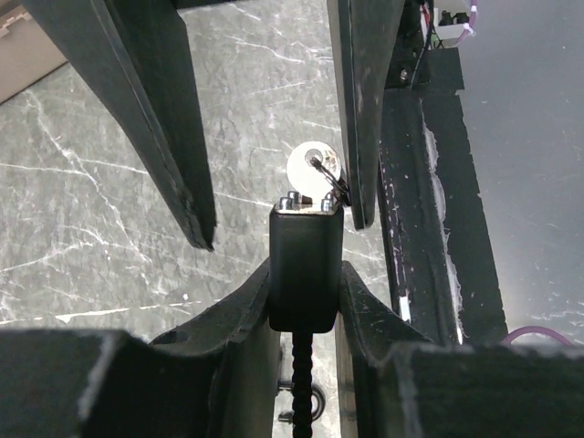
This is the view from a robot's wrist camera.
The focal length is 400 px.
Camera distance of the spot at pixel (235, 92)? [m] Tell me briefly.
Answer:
The spot at pixel (235, 92) appears at a camera distance of 0.572 metres.
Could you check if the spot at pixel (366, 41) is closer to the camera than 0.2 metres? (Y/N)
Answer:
Y
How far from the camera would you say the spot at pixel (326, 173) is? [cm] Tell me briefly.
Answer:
The spot at pixel (326, 173) has a depth from the camera of 10.6 centimetres.
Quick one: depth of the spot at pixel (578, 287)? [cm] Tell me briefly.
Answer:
Seen from the camera, the spot at pixel (578, 287) lies at a depth of 42.3 centimetres.
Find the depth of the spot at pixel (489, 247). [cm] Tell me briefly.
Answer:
Looking through the camera, the spot at pixel (489, 247) is about 45.2 centimetres away.
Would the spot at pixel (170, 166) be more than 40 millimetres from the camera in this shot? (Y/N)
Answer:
Y
